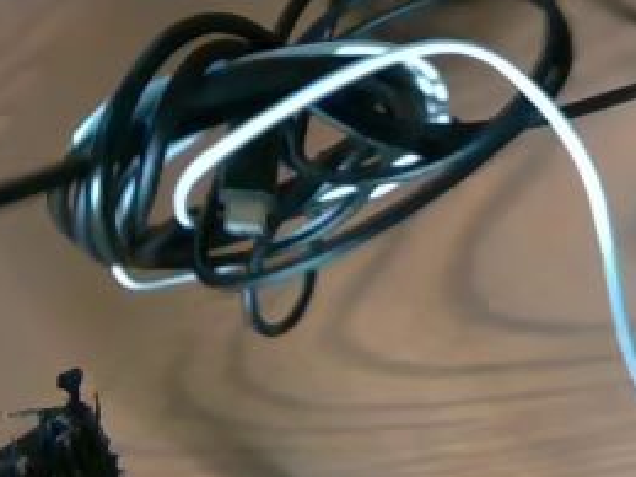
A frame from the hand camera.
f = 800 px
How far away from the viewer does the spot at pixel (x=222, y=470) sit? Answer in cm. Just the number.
57.8

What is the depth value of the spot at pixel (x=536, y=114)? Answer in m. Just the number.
0.250

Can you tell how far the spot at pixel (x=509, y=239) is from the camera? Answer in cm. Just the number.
29.7

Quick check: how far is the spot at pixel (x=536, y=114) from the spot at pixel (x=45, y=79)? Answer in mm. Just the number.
341

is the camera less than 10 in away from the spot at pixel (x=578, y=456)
no

